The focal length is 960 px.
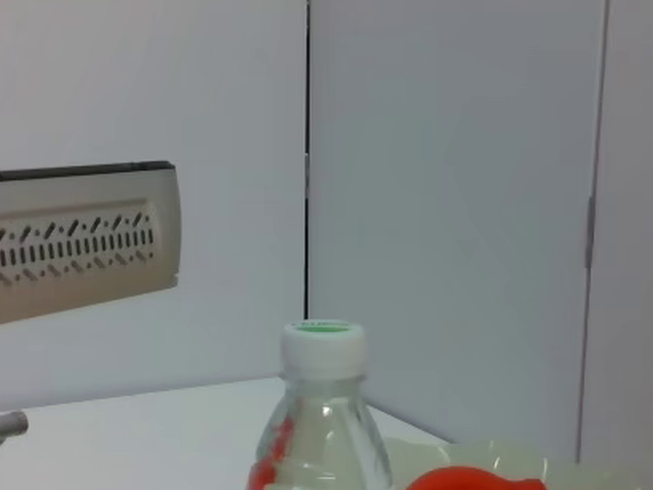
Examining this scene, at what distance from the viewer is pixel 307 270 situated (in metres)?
0.99

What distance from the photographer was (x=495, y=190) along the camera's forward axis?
723 millimetres

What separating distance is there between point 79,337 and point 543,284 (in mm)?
445

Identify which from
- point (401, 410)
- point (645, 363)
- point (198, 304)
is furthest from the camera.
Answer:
point (198, 304)

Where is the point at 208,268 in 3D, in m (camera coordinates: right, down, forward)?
(-0.116, 0.024, 0.948)

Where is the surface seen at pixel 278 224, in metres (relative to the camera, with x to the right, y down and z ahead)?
(-0.048, -0.021, 0.974)

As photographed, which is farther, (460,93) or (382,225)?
(382,225)

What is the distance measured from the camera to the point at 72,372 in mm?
902

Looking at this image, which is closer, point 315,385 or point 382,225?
point 315,385

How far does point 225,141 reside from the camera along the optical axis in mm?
937

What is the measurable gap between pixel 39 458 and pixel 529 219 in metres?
0.41

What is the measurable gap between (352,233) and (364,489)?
1.866ft

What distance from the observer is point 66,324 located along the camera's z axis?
35.18 inches

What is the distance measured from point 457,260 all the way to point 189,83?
0.32 metres

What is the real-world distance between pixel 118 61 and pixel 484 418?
1.478 feet

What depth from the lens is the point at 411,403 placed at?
2.758ft

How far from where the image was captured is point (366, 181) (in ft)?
2.90

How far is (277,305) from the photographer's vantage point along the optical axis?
98.6 cm

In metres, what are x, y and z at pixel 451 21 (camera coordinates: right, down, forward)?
(0.097, -0.173, 0.761)

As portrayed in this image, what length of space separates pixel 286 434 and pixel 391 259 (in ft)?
1.66

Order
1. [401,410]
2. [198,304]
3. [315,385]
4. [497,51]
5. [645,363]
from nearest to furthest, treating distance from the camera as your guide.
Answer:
[315,385]
[645,363]
[497,51]
[401,410]
[198,304]

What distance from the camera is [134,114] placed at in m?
0.89

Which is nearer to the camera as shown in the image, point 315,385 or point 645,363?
point 315,385
